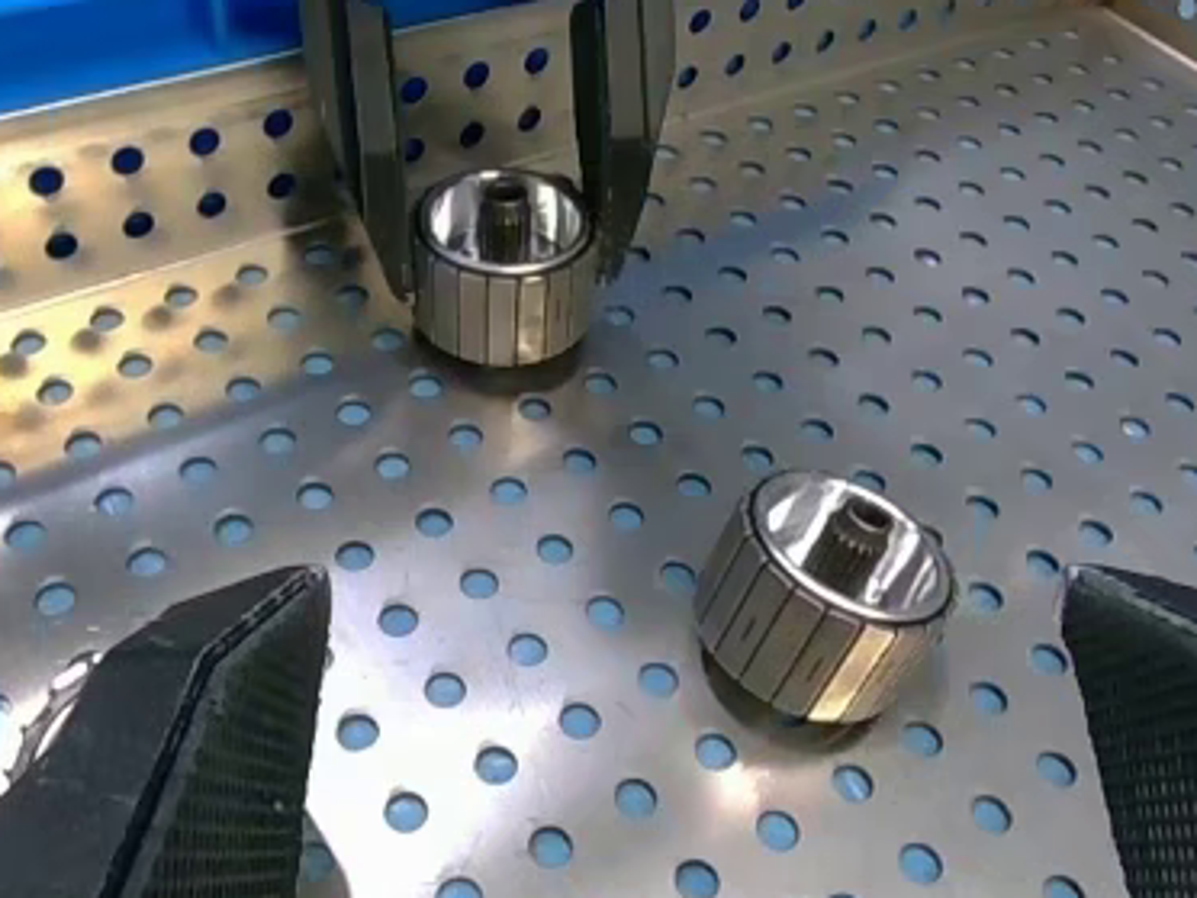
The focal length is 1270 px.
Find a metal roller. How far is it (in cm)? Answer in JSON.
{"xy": [825, 590], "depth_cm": 18.4}
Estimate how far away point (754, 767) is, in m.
0.195
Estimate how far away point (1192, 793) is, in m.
0.083
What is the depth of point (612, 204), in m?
0.242
